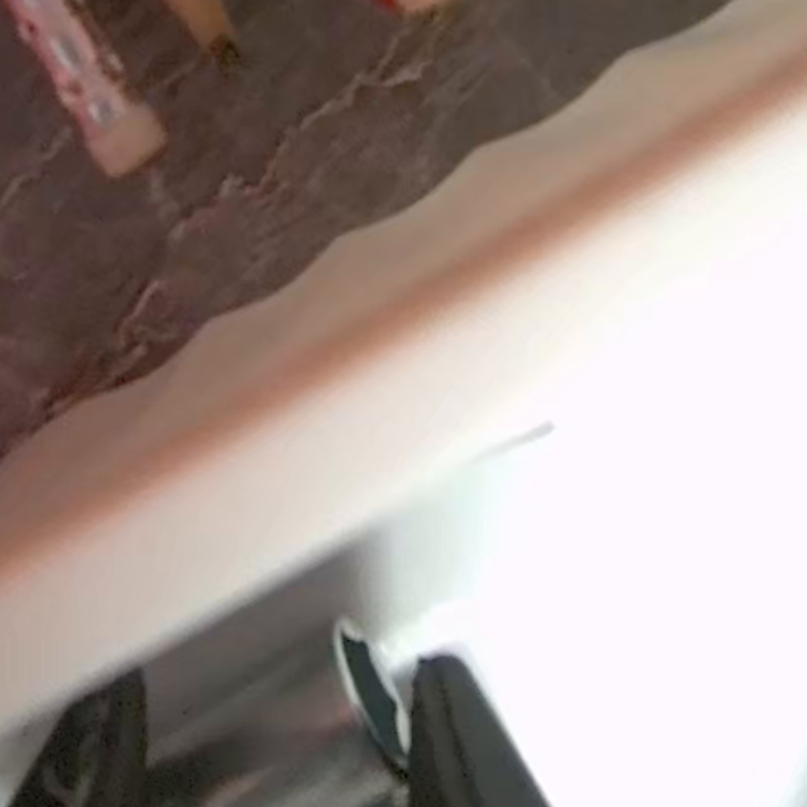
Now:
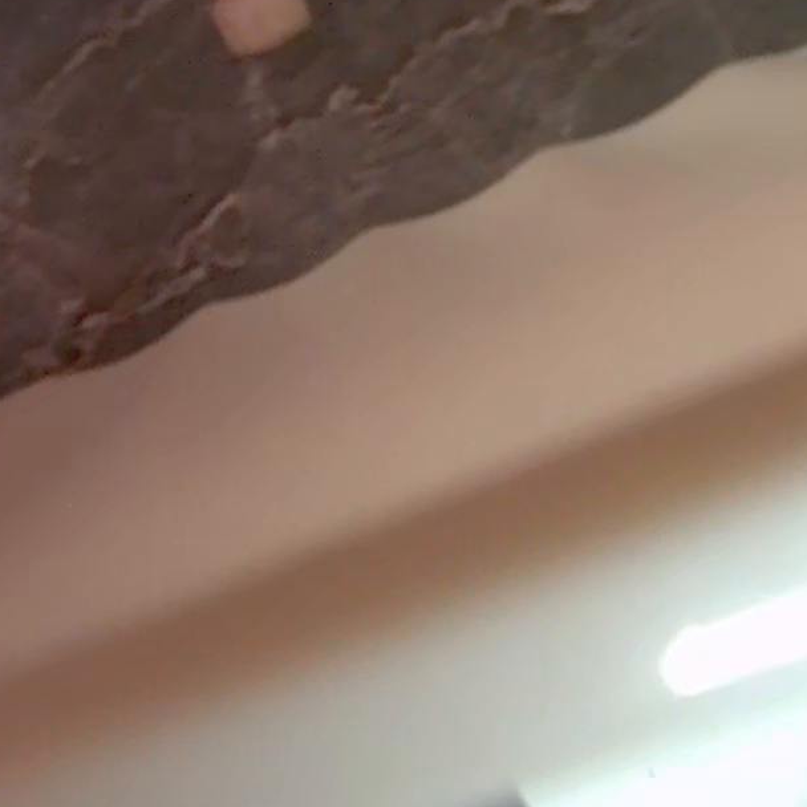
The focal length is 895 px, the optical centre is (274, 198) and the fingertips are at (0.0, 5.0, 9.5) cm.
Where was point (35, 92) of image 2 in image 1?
out of view
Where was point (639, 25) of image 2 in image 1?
[466, 82]
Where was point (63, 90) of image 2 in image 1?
[2, 220]
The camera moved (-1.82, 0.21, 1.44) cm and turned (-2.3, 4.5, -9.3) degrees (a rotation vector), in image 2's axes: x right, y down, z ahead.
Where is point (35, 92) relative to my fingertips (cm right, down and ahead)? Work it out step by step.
In image 1: out of view, so can't triangulate
Estimated depth ≈ 8.3 cm
Right of the camera = (x − centre x) × depth ÷ focal length = (35 − 274) × 8.3 ÷ 895 = -2.2 cm
Down from the camera = (y − centre y) × depth ÷ focal length = (92 − 198) × 8.3 ÷ 895 = -1.0 cm
Offset = (right, down, depth) − fingertips = (-2.2, -1.0, 8.3) − (0.0, 5.0, 9.5) = (-2.2, -6.0, -1.2) cm
Would the fingertips close on that exact spot? no
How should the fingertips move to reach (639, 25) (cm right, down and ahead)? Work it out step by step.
In image 1: (466, 82)
Lens distortion: small
Corrected for the turn = (466, 82) rotated by (2.3, -4.5, 9.3) degrees = (414, 74)
Shift in x = 414 − 639 = -225 px
Pixels from centre = 414 − 274 = 140 px
Depth = (focal length × move right − pixels from centre × move ahead) ÷ shift = (895 × (-1.82) − 140 × 1.44) ÷ (-225) = (-1628.9 − 201.6) ÷ (-225) = -1830.5 ÷ (-225) = 8.1 cm
Right of the camera = (x − centre x) × depth ÷ focal length = (639 − 274) × 8.1 ÷ 895 = 3.3 cm
Down from the camera = (y − centre y) × depth ÷ focal length = (25 − 198) × 8.1 ÷ 895 = -1.6 cm
Offset = (right, down, depth) − fingertips = (3.3, -1.6, 8.1) − (0.0, 5.0, 9.5) = (3.3, -6.6, -1.4) cm
Would the fingertips close on that exact spot? no
